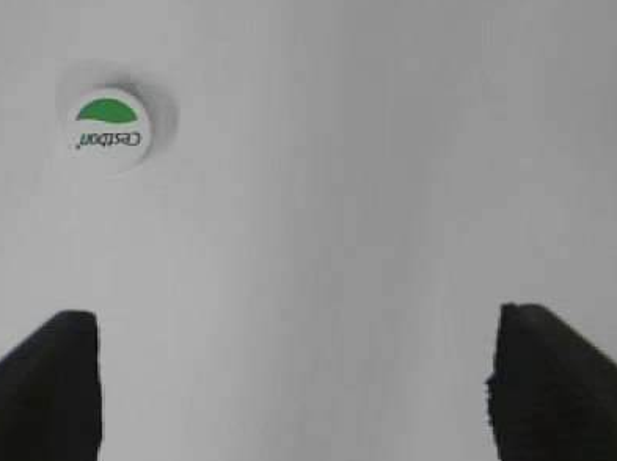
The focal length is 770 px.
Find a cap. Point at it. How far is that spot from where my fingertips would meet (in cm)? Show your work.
Where the fingertips would meet: pixel (302, 365), depth ≈ 12.1 cm
Cap: pixel (105, 129), depth ≈ 28.0 cm
Ahead = object depth - fingertip depth = 28.0 - 12.1 = 15.9 cm
Right of the fingertips ≈ -7.3 cm
Down from the fingertips ≈ -5.3 cm
Distance = sqrt(ahead^2 + right^2 + down^2) = sqrt(15.9^2 + (-7.3)^2 + (-5.3)^2) = 18.3 cm
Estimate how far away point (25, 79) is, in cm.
28.3
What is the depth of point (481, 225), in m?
0.31
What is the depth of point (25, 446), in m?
0.09
